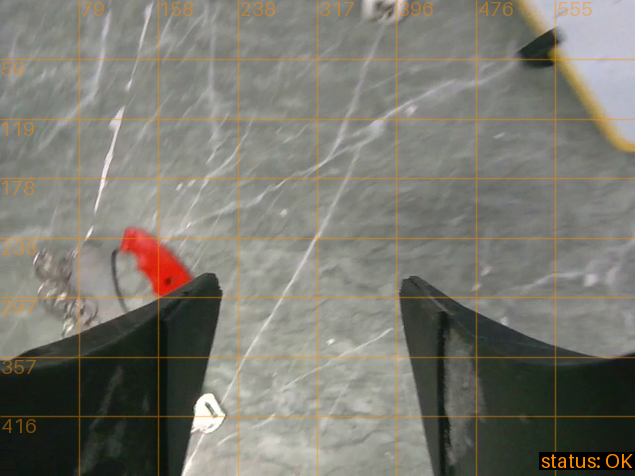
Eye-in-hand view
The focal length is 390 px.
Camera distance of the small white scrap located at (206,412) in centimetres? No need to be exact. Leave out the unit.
28
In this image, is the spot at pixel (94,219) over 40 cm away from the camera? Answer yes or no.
No
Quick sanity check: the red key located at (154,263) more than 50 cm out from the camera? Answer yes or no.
No
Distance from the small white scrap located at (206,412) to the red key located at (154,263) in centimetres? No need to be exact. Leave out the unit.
12
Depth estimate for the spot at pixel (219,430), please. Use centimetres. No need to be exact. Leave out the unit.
28
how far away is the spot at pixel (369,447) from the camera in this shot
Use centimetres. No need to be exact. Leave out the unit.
27
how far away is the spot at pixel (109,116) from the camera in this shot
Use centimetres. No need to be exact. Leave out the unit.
35
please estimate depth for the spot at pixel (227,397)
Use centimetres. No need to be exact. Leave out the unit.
29
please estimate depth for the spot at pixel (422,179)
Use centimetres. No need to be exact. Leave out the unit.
32
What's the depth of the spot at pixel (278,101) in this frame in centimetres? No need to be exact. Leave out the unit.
34
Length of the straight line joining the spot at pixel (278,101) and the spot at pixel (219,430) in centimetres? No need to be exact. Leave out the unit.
27
